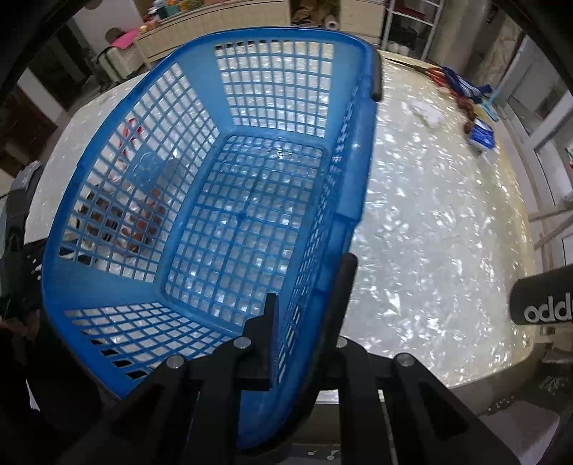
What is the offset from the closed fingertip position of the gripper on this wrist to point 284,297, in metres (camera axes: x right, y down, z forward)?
(-0.005, 0.012, 0.062)

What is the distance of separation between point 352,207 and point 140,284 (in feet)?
0.679

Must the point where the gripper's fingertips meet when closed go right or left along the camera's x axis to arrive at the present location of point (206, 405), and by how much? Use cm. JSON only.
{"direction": "left", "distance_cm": 2.4}

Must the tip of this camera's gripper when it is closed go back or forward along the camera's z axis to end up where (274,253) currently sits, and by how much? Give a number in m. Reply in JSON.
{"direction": "forward", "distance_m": 0.075}

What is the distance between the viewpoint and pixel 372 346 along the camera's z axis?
0.177 m

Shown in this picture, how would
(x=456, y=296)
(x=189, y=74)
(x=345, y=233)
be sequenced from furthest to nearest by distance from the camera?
(x=456, y=296)
(x=189, y=74)
(x=345, y=233)

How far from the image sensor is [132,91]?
0.353ft

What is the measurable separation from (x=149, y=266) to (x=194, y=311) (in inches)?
2.76

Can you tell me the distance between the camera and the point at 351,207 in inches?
2.85

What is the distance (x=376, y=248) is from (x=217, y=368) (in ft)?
0.593

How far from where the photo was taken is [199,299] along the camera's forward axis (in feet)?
0.649

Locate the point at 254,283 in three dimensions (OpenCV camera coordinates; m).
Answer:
(-0.031, 0.037, 0.199)

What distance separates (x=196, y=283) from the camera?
202 millimetres

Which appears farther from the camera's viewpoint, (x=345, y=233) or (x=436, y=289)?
(x=436, y=289)

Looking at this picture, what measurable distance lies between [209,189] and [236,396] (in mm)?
212

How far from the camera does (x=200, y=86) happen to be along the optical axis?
16.4cm

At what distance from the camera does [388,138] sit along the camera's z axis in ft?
0.771

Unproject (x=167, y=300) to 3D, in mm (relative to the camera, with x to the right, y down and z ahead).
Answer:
(-125, 60, 198)

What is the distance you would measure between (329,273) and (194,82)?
0.712 ft

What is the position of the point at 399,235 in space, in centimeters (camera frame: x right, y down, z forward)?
(11.3, -0.8, 20.2)

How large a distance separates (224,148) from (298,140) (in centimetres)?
8.7

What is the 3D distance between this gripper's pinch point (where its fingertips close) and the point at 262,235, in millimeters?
95

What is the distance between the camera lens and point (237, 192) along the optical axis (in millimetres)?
222

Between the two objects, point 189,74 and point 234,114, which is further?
point 234,114

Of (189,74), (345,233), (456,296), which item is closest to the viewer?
(345,233)

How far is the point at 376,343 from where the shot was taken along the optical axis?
177 mm
